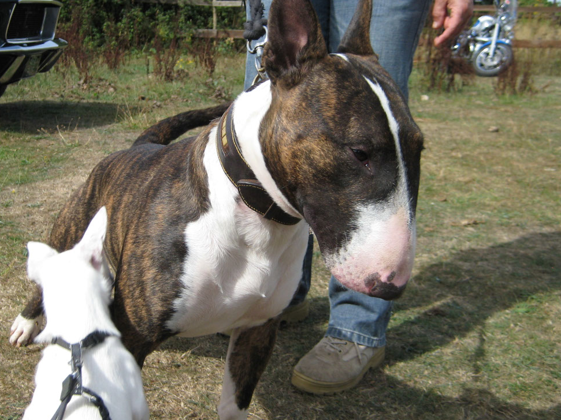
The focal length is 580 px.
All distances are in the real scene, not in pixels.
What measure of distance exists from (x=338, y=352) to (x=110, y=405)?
1.26 metres

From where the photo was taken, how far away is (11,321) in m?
2.68

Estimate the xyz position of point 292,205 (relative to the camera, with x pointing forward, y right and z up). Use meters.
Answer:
(1.62, 0.03, 0.01)

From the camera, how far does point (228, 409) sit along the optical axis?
200 centimetres

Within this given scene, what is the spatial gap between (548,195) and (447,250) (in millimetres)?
1541

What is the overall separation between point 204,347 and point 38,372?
1204 millimetres

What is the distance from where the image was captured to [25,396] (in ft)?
7.28

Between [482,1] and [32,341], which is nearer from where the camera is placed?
[32,341]

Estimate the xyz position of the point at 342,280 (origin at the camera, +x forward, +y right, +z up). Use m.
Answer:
(1.51, 0.16, -0.18)

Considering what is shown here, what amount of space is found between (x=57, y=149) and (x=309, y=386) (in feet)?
12.1

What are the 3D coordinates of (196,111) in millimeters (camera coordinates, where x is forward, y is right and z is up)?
(2642, -381, 449)

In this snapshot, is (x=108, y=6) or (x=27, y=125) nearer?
(x=27, y=125)

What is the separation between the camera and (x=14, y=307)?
279 cm

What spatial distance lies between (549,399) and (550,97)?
7926mm

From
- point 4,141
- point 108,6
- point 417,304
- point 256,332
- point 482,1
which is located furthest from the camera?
point 482,1

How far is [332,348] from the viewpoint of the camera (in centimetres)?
257

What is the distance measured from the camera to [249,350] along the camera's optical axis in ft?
6.69

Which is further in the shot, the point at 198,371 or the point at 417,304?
the point at 417,304

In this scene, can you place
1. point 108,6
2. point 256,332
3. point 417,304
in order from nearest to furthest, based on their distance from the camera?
point 256,332, point 417,304, point 108,6

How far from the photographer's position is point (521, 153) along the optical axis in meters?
6.08

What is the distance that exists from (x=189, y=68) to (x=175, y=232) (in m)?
7.58

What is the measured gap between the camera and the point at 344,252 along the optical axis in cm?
149

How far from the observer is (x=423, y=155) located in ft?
19.2
